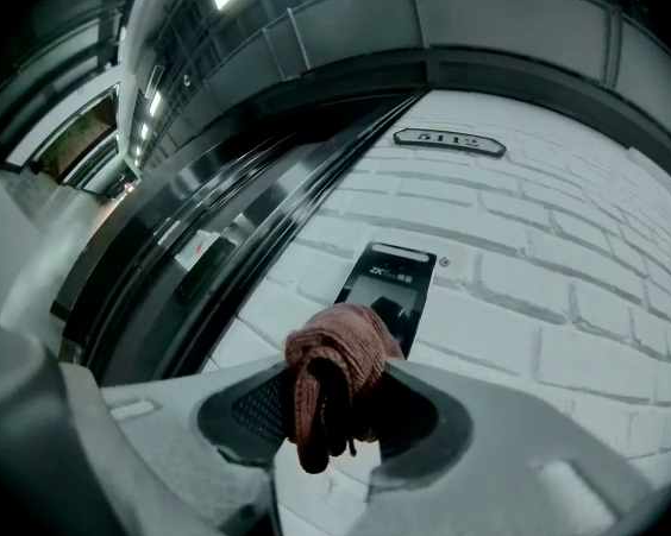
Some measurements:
depth to the cloth at pixel (334, 377) (mm): 75
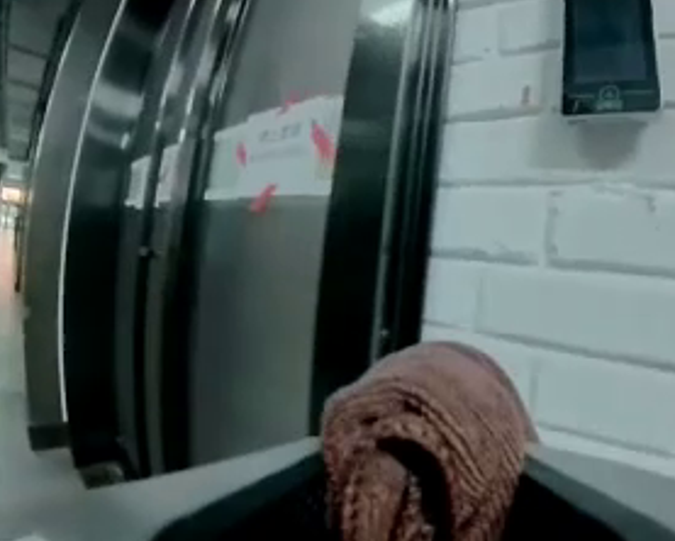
depth to the spot at (191, 69) (mm): 1070
